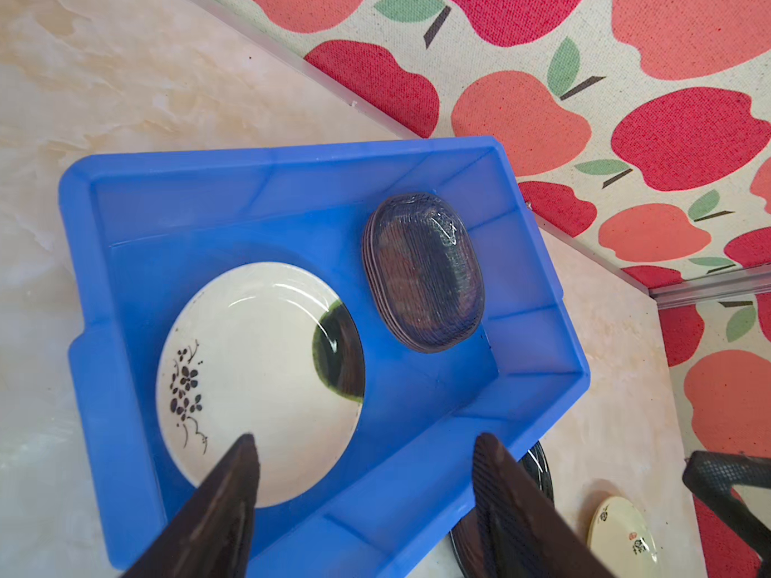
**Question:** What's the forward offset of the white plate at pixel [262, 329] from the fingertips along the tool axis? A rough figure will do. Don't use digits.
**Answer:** Sixteen centimetres.

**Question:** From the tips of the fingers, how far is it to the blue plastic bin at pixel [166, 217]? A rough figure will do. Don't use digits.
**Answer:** Twenty-one centimetres.

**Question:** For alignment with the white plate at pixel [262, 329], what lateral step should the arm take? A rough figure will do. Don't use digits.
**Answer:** Left eight centimetres.

